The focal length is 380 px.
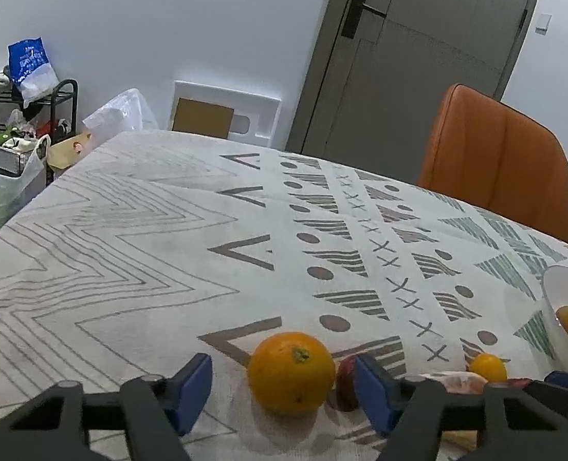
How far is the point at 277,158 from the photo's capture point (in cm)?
42.2

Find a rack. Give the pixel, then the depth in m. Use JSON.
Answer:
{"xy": [70, 104], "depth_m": 1.494}

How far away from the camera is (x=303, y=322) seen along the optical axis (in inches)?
8.13

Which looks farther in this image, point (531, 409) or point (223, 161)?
point (223, 161)

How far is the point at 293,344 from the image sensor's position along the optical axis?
0.516 feet

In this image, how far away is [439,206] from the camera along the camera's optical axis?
0.437 metres

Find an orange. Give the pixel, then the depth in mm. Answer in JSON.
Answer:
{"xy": [292, 372], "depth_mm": 149}

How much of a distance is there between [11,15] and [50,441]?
204.7cm

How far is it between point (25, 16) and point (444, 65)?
6.333ft

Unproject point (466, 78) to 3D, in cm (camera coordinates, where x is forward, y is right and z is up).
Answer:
(149.9, 81.8, 70.9)

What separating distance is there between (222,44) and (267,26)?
0.199 metres

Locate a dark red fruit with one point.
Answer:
(346,380)

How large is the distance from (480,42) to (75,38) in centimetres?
179.1

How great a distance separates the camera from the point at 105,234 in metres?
0.234

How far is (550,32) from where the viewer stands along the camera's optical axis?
1170 mm

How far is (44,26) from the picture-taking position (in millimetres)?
1315

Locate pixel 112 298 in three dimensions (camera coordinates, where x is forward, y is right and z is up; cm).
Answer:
(18.8, -9.2, -3.5)

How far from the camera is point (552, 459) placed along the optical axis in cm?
4.9

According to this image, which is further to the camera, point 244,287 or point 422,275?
point 422,275

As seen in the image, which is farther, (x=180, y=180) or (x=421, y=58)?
(x=421, y=58)
